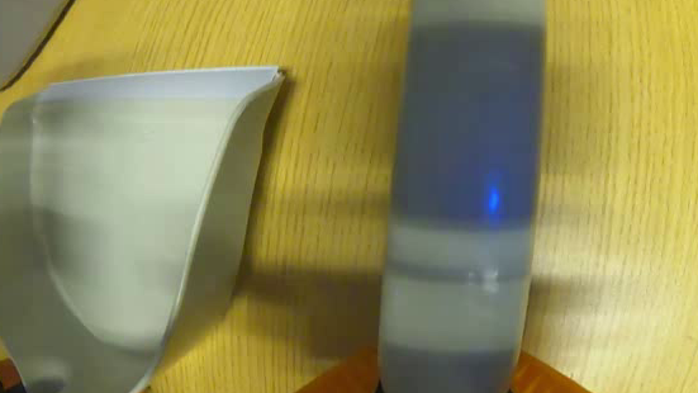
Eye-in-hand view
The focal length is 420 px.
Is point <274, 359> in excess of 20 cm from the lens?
nope
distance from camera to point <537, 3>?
8.5 cm
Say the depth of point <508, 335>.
9.0 cm
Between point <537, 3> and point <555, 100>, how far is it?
5.0 cm
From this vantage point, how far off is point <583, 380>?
11.8 cm
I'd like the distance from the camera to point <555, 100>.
12.4 cm
